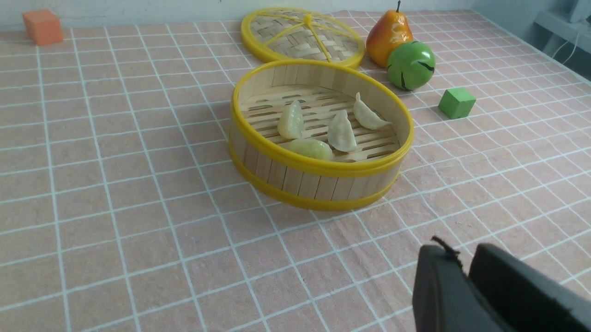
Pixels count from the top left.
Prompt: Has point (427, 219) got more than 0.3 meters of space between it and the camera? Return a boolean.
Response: true

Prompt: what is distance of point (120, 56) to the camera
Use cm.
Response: approximately 60.8 centimeters

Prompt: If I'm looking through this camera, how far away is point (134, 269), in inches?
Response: approximately 14.4 inches

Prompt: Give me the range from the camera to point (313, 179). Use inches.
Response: approximately 16.9 inches

